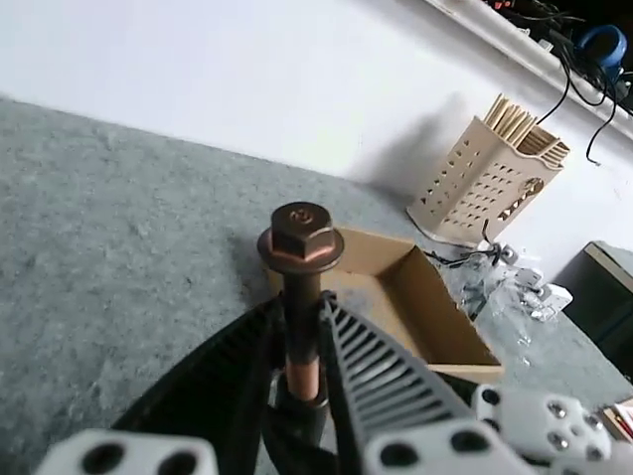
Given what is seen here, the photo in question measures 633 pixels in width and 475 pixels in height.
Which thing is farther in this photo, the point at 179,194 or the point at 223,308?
the point at 179,194

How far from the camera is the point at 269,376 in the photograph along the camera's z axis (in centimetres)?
10.7

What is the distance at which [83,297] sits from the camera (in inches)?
10.47

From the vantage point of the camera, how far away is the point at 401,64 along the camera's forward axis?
20.82 inches

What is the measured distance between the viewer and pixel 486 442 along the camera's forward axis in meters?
0.07

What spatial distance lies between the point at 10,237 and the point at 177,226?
114mm

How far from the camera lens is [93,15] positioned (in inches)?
14.59

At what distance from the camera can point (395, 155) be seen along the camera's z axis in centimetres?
62.6

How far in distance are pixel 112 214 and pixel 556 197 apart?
2.423ft

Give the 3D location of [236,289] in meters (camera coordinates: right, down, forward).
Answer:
(-0.060, 0.039, 0.335)

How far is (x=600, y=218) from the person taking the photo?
908 millimetres

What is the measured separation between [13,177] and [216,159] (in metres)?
0.20

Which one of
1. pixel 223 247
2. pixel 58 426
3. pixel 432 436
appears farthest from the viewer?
pixel 223 247

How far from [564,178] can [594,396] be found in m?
0.42

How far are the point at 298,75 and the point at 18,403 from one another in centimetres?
39.4

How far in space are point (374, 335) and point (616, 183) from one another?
927 mm

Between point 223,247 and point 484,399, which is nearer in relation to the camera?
point 484,399

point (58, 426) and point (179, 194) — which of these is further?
point (179, 194)

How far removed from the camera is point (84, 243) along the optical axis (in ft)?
0.98

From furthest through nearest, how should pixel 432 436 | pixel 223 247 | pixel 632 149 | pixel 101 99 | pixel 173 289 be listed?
pixel 632 149, pixel 101 99, pixel 223 247, pixel 173 289, pixel 432 436

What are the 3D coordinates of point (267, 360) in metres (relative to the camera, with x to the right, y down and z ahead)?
(-0.012, 0.029, 0.107)

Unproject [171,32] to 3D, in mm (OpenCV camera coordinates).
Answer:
(-130, -184, 405)

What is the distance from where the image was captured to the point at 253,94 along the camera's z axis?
47.8 centimetres
